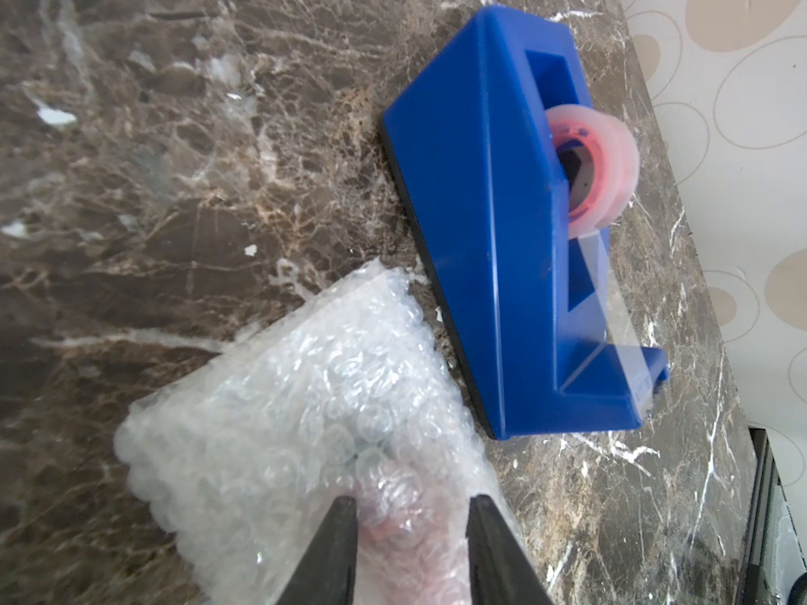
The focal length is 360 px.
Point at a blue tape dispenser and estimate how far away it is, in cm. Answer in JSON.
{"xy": [513, 241], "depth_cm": 13.5}
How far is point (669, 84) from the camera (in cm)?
47.0
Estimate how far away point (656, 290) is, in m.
0.343
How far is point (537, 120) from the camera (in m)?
0.120
